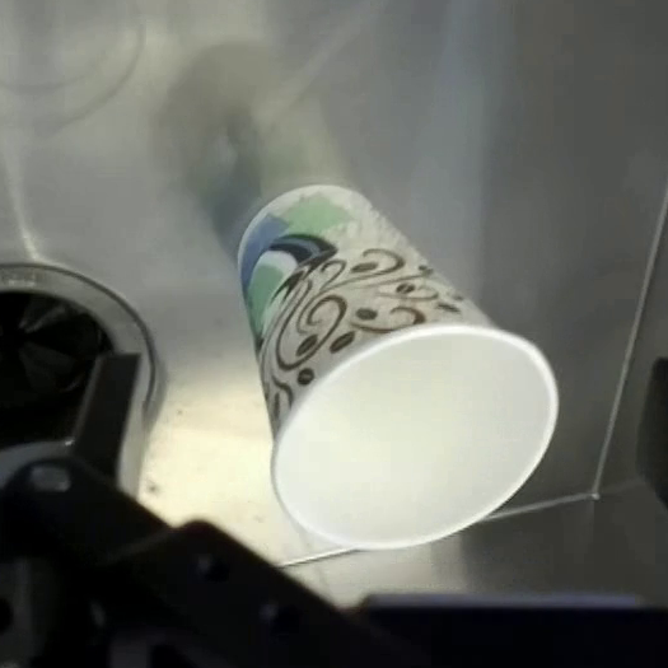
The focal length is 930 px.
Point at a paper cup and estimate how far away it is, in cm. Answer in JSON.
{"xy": [407, 392], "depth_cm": 26.8}
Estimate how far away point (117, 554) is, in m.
0.09
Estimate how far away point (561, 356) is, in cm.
43.7
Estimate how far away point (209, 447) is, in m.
0.42
